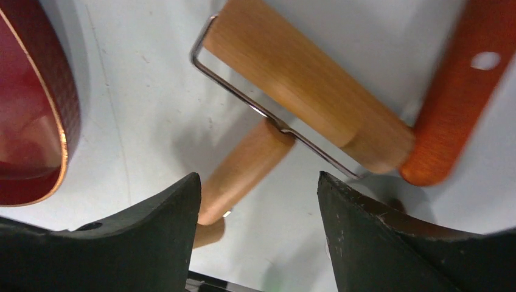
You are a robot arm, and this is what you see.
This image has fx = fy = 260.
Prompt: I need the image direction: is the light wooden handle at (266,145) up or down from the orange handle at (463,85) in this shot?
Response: Down

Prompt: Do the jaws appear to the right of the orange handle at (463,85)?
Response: No

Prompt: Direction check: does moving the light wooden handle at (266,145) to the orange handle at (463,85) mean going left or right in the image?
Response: Right

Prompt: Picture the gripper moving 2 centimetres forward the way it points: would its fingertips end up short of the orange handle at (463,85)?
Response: No

